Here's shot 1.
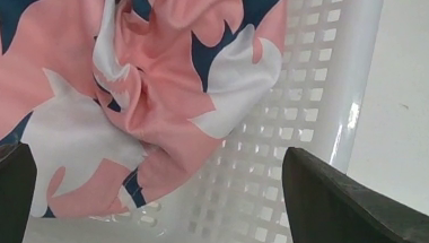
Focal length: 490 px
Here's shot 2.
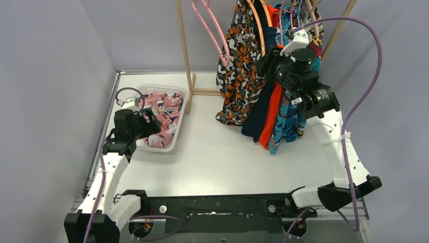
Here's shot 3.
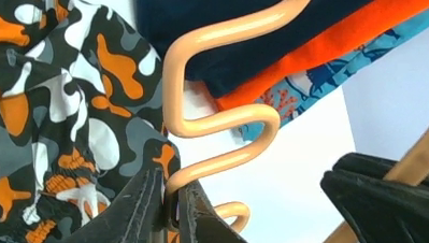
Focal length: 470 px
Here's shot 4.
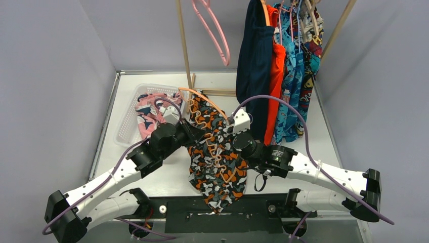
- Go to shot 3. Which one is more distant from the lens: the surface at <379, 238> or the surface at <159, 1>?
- Probably the surface at <159, 1>.
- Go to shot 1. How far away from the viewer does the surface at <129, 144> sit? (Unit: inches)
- Its depth is about 10.0 inches.
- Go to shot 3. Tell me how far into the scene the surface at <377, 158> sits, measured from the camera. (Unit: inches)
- About 8.8 inches.
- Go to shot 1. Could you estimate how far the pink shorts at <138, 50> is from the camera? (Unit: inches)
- About 10.4 inches.
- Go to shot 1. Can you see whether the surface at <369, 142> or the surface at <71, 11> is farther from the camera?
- It's the surface at <369, 142>.
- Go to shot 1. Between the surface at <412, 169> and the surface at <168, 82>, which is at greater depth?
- I think the surface at <412, 169>.
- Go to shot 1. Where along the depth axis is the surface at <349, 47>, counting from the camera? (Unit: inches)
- Looks like 9.3 inches.
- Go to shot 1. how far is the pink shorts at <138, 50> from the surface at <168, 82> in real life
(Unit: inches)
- It comes to 1.0 inches.
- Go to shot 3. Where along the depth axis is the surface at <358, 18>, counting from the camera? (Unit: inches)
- Close to 14.5 inches.
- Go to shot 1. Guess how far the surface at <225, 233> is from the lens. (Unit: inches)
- The camera is 10.4 inches from the surface at <225, 233>.
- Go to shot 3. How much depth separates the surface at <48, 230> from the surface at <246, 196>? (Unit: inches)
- Around 9.1 inches deeper.
